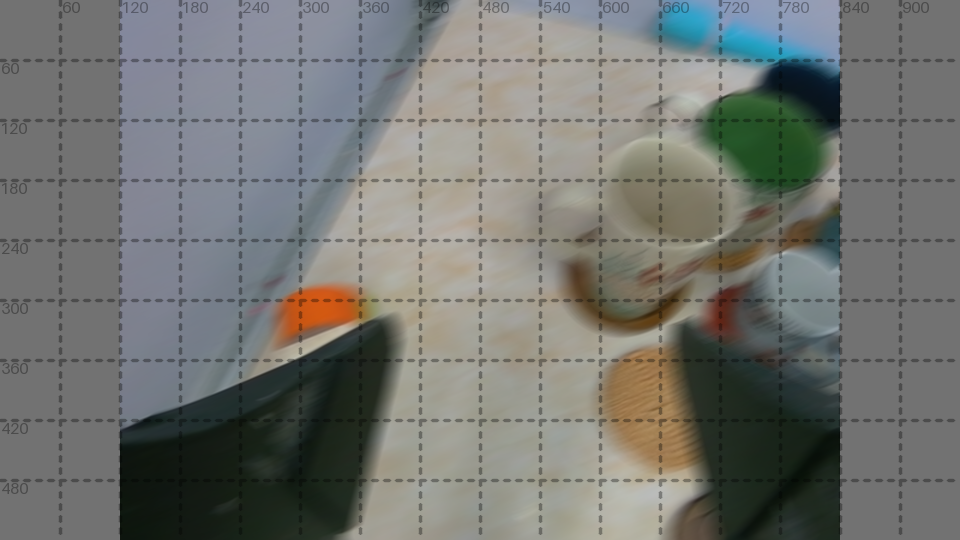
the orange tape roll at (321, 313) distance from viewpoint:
381 mm.
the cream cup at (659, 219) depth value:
382 mm.
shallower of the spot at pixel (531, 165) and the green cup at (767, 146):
The green cup at (767, 146).
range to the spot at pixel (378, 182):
502 mm.
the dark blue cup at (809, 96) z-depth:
442 mm.
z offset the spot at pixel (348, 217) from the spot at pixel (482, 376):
77 mm.
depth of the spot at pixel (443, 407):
396 mm.
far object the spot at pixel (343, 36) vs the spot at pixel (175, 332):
The spot at pixel (343, 36).
